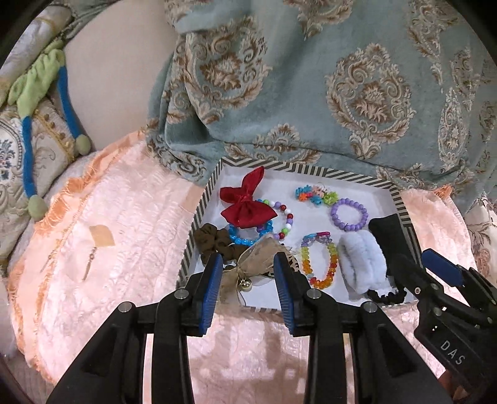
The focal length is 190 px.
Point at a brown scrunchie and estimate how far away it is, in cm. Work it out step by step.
Position in the image: (214, 239)
Opposite edges: (194, 231), (232, 260)
Span in the image = sqrt((232 - 194)**2 + (260 - 231)**2) = 48 px
True span ~ 5.6 cm
Distance = focal length * true span / span in the image = 190 * 5.6 / 48 = 22.2 cm
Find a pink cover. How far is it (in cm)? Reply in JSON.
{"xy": [124, 218], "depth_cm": 27.2}
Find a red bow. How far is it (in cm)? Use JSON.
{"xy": [245, 205], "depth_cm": 24.8}
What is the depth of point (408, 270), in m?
0.184
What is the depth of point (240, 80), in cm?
30.9
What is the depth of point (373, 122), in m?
0.298
